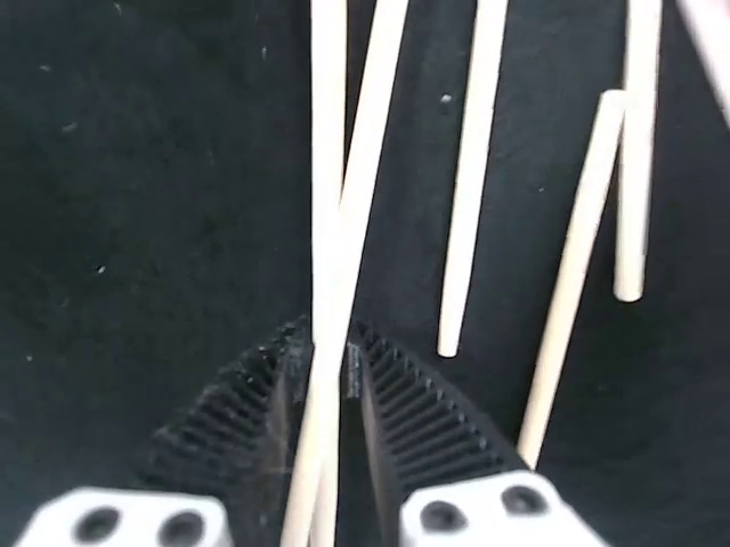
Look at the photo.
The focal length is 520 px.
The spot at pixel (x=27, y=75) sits 11.2 cm from the camera.
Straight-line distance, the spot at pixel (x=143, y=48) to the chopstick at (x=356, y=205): 5.7 cm.
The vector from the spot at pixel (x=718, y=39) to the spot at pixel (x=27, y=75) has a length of 15.3 cm.
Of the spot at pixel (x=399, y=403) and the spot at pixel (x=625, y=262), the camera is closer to the spot at pixel (x=399, y=403).
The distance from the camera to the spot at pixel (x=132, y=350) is 13.0 cm.
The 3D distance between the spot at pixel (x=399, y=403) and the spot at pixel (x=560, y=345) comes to 5.7 cm.
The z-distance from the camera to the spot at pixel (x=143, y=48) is 11.2 cm.
